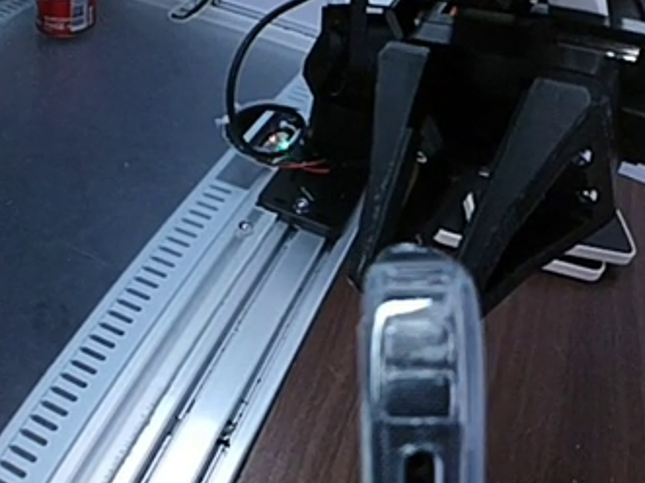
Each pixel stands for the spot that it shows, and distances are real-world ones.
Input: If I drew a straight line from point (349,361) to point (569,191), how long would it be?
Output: A string stretched from point (349,361) to point (569,191) would measure 243 mm.
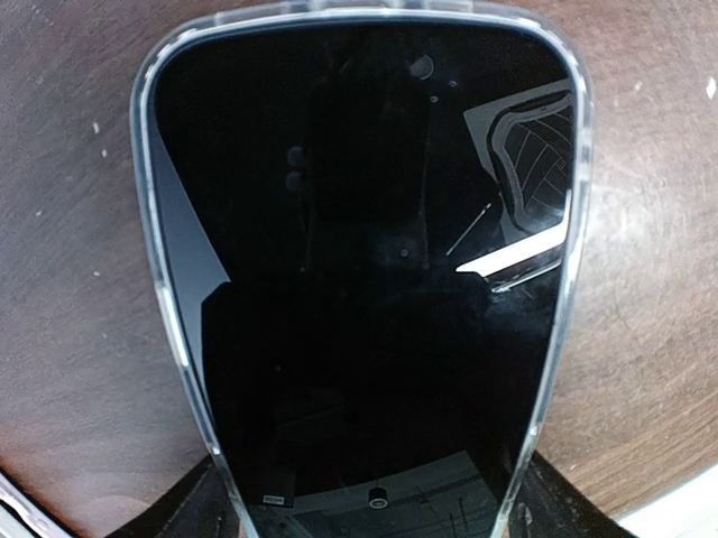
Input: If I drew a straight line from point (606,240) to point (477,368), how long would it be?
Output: A string stretched from point (606,240) to point (477,368) would measure 38 mm.
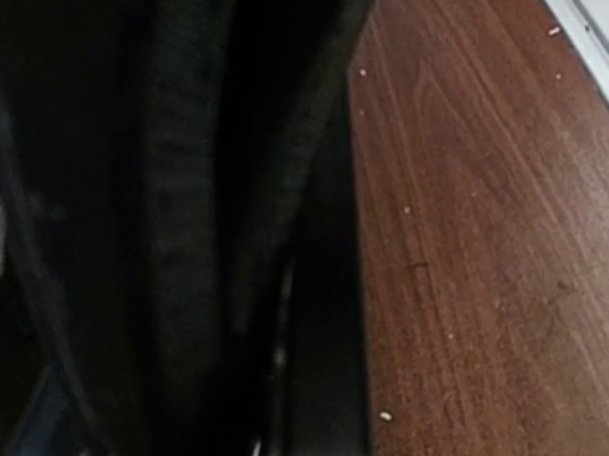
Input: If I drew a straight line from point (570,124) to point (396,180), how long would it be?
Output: A string stretched from point (570,124) to point (396,180) would measure 98 mm.
